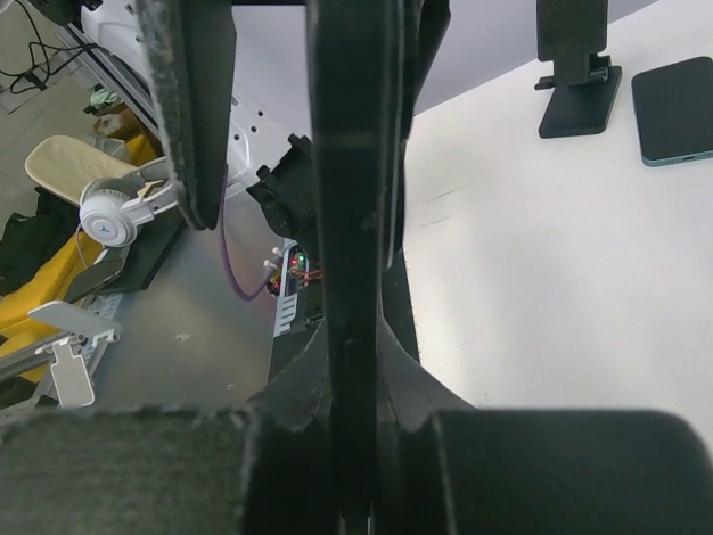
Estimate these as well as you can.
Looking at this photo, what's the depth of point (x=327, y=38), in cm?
about 4.4 centimeters
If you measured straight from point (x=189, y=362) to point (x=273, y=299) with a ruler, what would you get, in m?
about 0.131 meters
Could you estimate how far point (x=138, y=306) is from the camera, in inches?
about 28.2 inches
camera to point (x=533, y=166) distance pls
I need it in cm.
about 48.7 centimeters
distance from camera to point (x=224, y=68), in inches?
about 3.7 inches
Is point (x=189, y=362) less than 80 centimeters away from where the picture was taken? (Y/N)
Y
